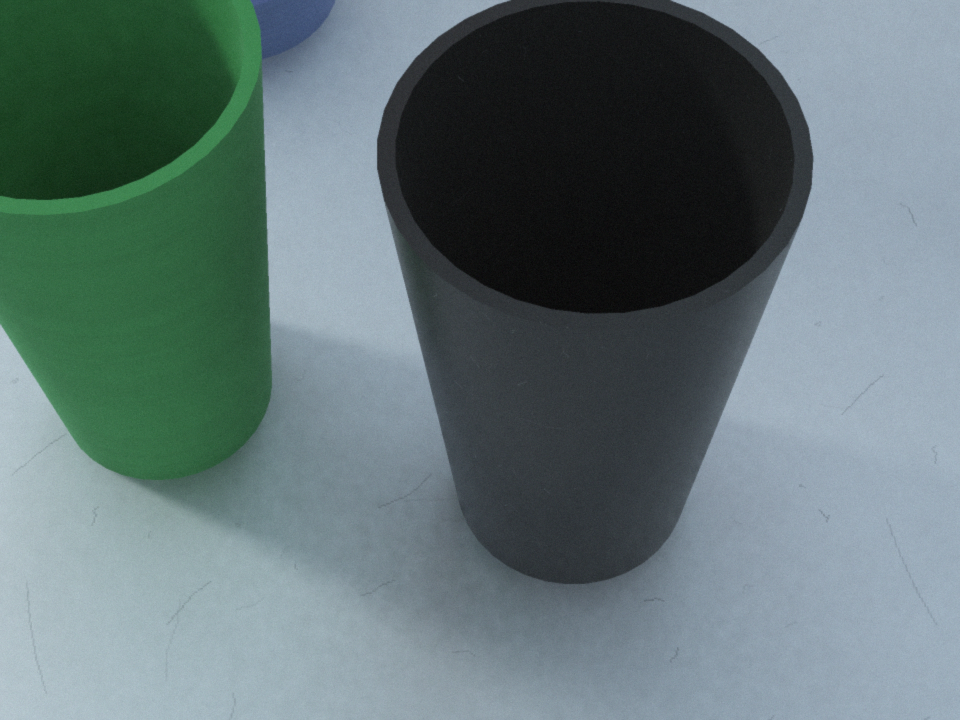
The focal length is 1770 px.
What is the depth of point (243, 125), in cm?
29.7
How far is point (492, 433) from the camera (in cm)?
31.0
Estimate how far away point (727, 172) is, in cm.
31.3
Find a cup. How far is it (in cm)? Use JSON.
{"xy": [587, 218], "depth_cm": 34.4}
